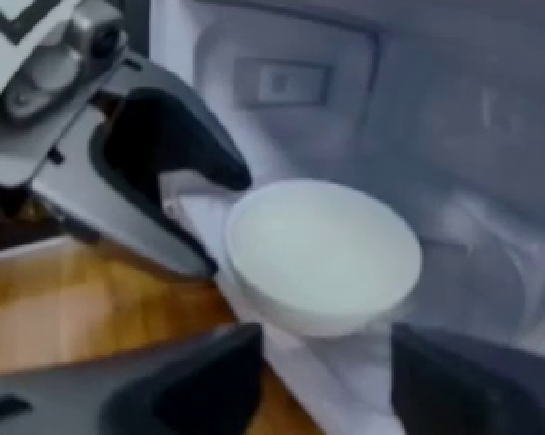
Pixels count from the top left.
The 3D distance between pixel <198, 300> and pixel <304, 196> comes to 140 millimetres.
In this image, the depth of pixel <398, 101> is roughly 313 millimetres.
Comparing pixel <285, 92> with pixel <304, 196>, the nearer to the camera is pixel <304, 196>.
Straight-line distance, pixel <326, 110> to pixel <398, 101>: 95 millimetres.
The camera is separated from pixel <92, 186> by 112 millimetres.
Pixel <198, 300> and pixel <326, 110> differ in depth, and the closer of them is pixel <198, 300>.
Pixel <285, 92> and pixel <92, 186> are 247 millimetres apart.
